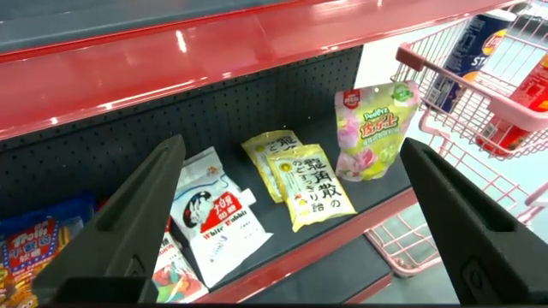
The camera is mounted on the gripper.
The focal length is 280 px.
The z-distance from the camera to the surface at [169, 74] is 7 inches.
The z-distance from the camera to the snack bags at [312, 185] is 23 inches.
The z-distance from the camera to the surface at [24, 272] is 17 inches.
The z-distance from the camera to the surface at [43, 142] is 19 inches.
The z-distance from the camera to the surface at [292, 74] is 25 inches.
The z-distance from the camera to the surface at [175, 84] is 7 inches.
